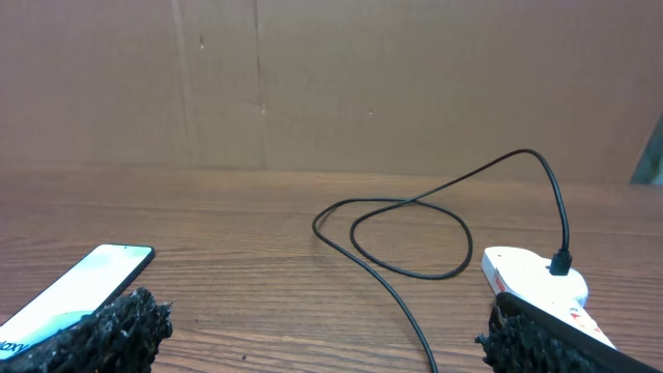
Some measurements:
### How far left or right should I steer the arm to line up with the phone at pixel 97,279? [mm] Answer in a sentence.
Lining my fingers up with the phone at pixel 97,279 takes a sideways move of 253 mm to the left.

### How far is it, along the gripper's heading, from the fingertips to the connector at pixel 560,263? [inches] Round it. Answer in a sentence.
The approach-axis offset between the TCP and the connector at pixel 560,263 is 7 in.

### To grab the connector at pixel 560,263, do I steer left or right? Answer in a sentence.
To center on the connector at pixel 560,263, the arm must translate right.

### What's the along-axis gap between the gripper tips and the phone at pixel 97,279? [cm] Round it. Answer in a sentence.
Looking down the gripper's axis, the fingertips are behind the phone at pixel 97,279 by 21 cm.

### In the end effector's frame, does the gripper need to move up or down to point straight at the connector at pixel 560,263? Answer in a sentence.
For pointing at the connector at pixel 560,263, the required vertical shift in the gripper frame is down.

